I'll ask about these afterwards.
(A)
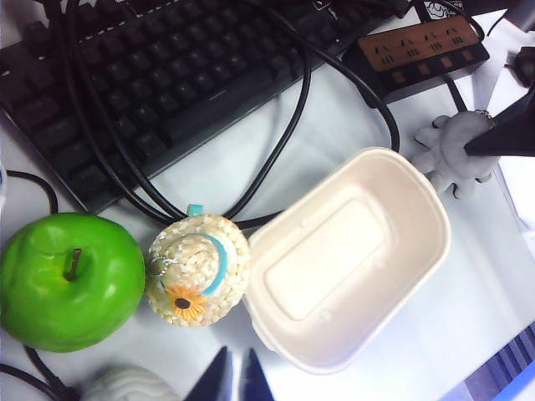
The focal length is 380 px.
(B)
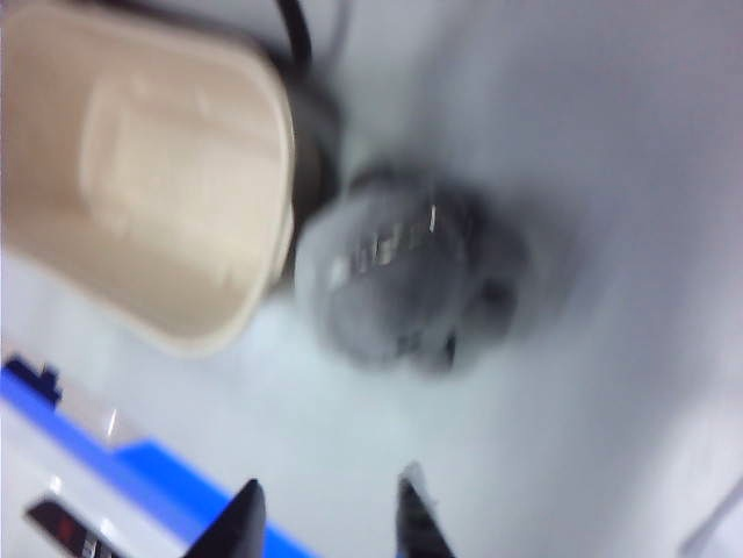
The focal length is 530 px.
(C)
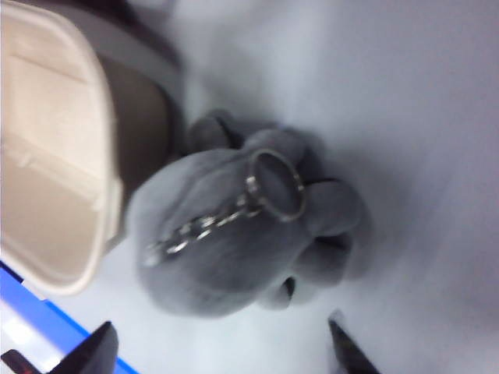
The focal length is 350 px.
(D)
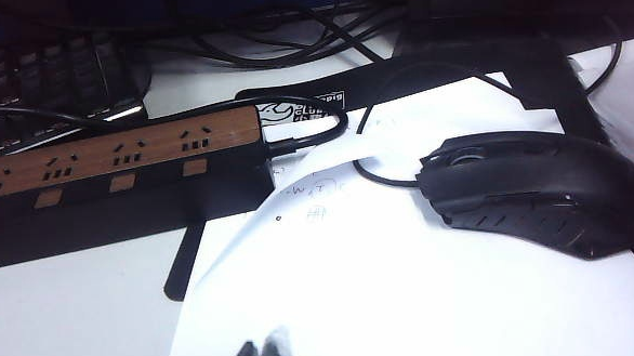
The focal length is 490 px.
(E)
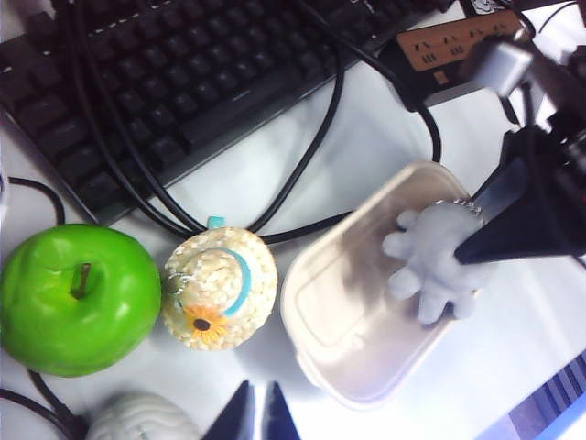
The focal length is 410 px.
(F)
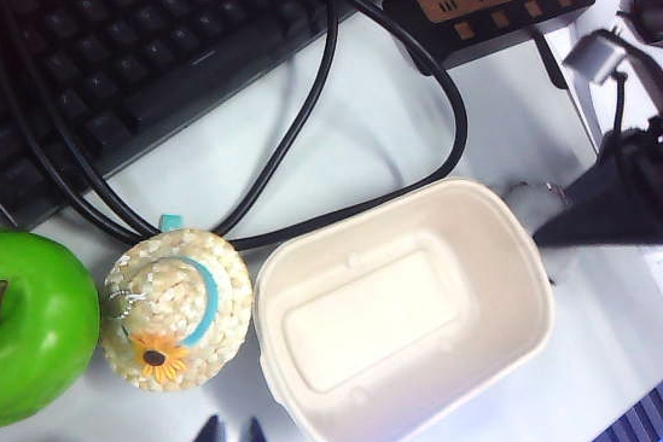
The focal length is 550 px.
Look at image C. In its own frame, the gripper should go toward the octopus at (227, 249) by 0.001 m right and 0.013 m up.
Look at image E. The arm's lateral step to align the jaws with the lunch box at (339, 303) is 0.037 m right.
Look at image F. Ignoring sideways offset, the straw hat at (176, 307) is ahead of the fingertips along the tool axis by 0.117 m.
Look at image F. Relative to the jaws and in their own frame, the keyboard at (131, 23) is 0.079 m left, 0.020 m up and 0.248 m forward.
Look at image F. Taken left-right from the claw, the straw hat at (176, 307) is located 0.039 m left.
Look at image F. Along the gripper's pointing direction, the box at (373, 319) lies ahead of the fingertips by 0.196 m.
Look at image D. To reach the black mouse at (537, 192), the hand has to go right.
